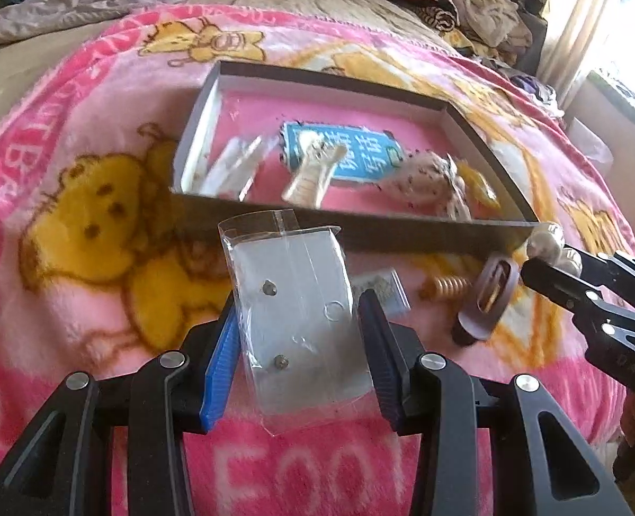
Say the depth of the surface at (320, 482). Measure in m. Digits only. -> 0.149
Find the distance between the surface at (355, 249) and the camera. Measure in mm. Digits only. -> 234
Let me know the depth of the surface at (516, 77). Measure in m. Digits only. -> 1.216
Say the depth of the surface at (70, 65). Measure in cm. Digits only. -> 29.8
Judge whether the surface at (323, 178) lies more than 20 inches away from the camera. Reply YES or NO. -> NO
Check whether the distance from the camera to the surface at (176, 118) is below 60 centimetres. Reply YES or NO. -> YES
